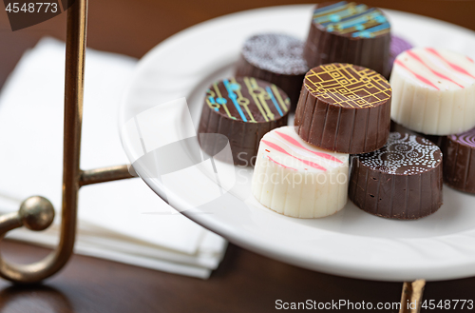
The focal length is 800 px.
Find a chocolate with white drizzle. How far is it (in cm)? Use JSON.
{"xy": [398, 178], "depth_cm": 24.6}
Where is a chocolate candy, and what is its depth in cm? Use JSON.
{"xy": [344, 108], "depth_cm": 24.4}
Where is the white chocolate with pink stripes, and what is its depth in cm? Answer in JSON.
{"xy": [299, 176], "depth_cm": 23.9}
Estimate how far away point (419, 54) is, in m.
0.279
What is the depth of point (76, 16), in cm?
23.6
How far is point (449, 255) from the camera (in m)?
0.220
